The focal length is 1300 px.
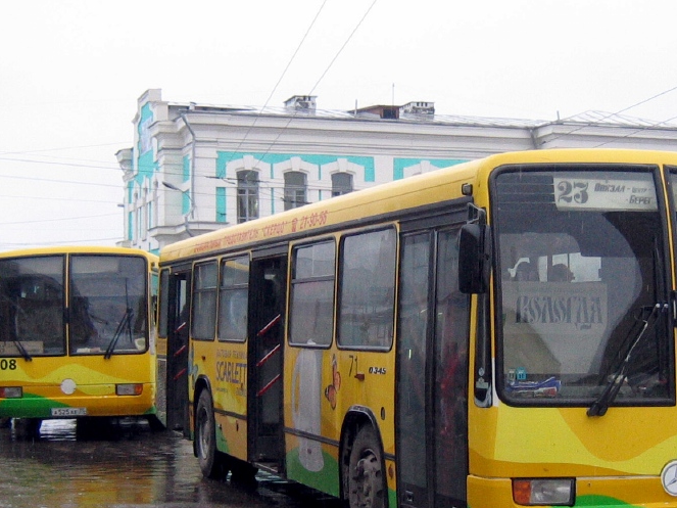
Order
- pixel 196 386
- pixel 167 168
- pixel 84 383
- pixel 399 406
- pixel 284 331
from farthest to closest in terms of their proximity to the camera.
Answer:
pixel 167 168 > pixel 84 383 > pixel 196 386 > pixel 284 331 > pixel 399 406

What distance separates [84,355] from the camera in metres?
19.5

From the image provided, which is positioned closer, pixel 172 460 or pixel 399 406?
pixel 399 406

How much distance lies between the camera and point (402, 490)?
28.6 feet

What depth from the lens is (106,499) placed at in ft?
41.5

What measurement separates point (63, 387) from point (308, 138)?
32.5 meters

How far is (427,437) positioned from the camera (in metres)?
8.32

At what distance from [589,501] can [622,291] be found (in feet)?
4.06

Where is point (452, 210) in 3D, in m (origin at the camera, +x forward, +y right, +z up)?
(8.25, 0.73, 0.28)

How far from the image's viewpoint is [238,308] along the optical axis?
1300 cm

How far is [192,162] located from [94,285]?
30.5 metres

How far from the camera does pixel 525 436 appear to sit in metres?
7.38

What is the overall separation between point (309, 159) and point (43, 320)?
32.3 m

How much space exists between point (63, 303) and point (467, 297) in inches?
500

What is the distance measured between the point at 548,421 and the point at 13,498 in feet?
23.4

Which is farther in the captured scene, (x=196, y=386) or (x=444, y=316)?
(x=196, y=386)

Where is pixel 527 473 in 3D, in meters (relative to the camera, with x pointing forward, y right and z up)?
(7.36, 1.07, -1.25)

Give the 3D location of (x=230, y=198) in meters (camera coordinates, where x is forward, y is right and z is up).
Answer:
(50.33, -4.13, 2.11)

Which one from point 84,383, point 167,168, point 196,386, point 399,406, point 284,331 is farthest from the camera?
point 167,168

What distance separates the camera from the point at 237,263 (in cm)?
1325

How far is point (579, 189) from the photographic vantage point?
7.74 meters

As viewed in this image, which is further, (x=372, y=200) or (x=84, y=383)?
(x=84, y=383)

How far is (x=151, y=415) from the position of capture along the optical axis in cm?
2199
